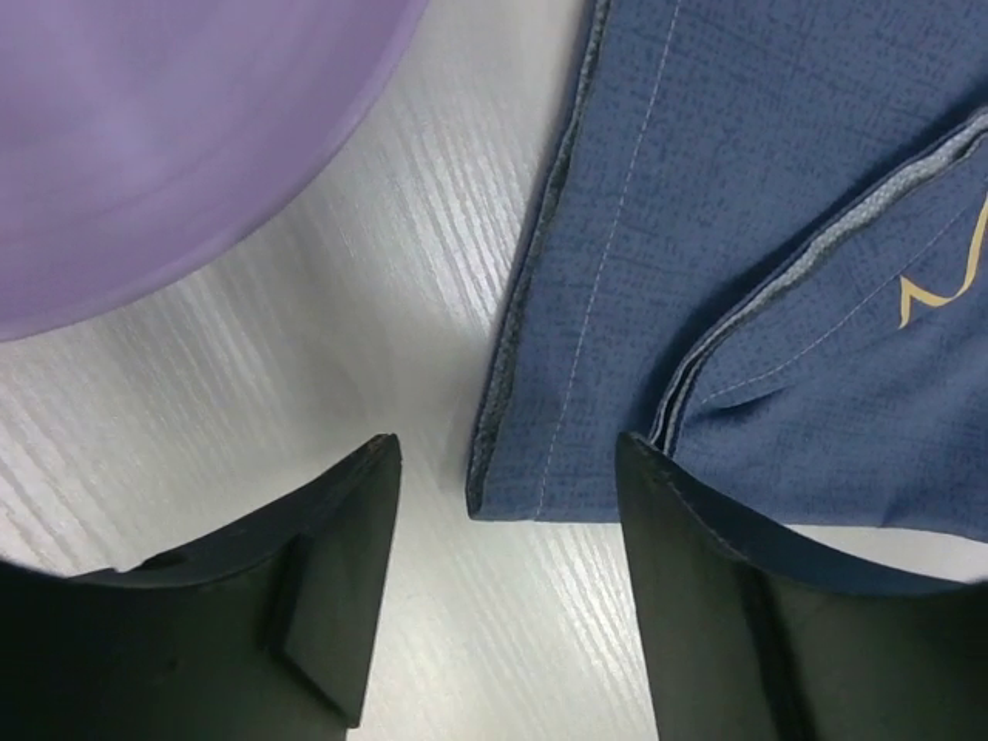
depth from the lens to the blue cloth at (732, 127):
156 mm
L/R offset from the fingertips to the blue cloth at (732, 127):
right 58 mm
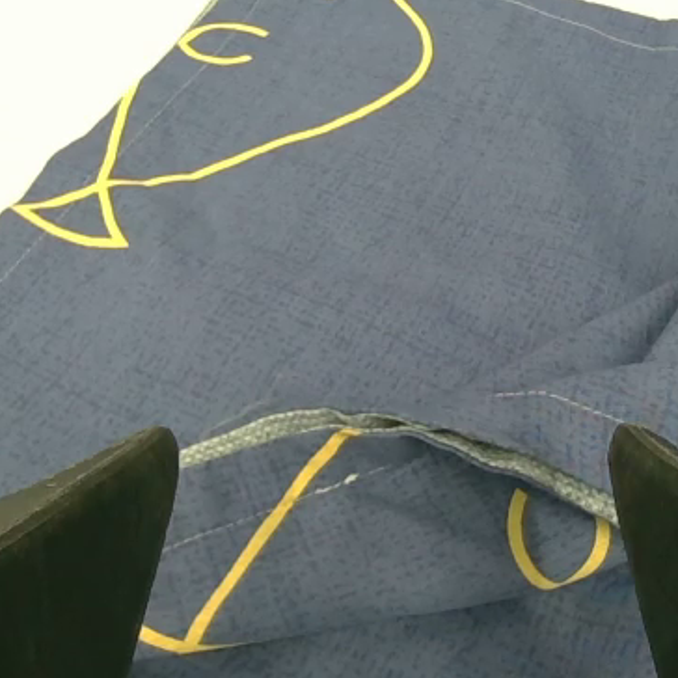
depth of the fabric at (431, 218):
284 mm
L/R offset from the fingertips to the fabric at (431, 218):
right 12 mm
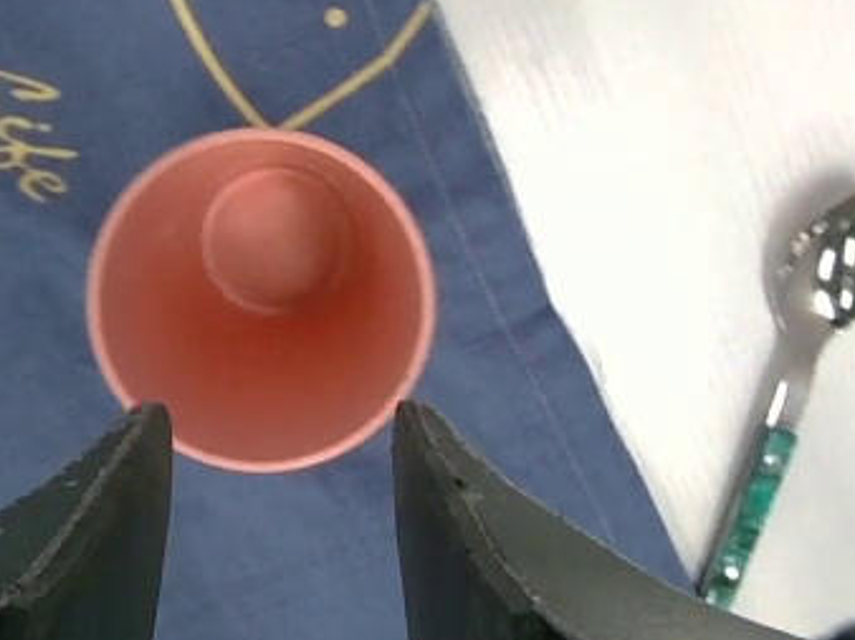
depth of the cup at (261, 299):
375 mm
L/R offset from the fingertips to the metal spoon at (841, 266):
right 195 mm
